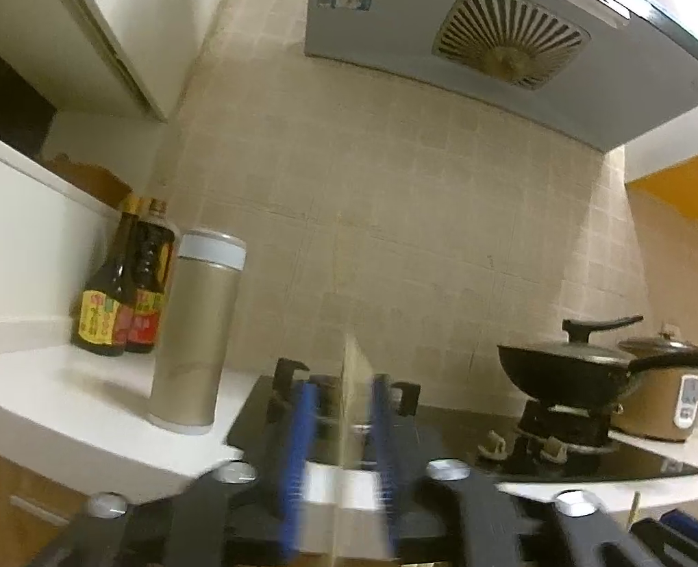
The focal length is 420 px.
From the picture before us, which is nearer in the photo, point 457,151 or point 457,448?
point 457,448

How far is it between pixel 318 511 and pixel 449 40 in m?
0.95

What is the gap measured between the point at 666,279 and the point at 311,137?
1145mm

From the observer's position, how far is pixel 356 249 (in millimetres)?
938

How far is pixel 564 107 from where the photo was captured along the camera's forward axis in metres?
0.93

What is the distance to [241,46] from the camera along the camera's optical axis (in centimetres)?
93.4

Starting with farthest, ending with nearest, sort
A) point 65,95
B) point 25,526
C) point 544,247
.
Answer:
1. point 544,247
2. point 65,95
3. point 25,526

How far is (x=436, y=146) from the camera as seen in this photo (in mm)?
979

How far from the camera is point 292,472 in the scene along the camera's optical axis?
0.279ft

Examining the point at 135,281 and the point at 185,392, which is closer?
the point at 185,392

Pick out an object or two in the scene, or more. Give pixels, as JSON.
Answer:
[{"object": "thin pale strip", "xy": [352, 374]}]

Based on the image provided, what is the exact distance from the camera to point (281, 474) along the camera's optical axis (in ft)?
0.27

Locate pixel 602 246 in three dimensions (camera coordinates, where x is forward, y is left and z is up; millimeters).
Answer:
(1027, -711, 107)

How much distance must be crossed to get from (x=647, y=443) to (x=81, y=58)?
1.42 meters

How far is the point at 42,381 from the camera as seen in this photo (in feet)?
1.25

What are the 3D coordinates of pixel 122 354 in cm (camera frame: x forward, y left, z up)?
(65.9, 39.9, -12.4)

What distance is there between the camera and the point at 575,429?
0.64 metres

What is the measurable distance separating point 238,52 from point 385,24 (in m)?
0.38
